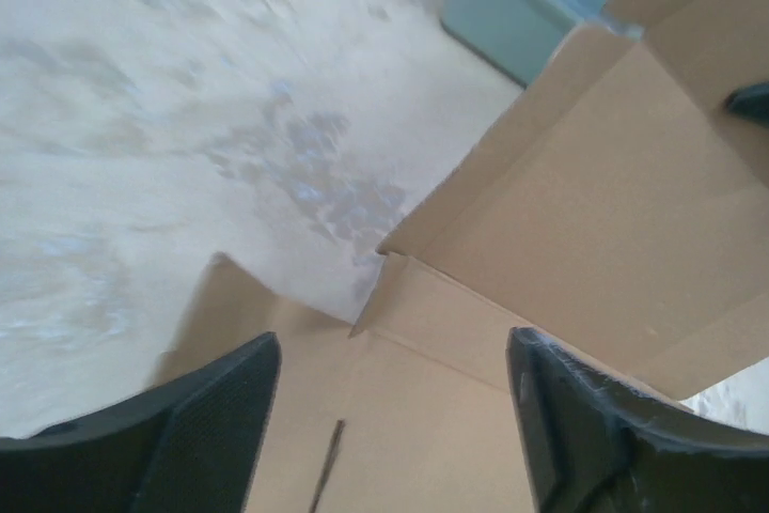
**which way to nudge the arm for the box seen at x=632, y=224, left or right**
right

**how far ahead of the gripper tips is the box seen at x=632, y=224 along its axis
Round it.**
14 centimeters

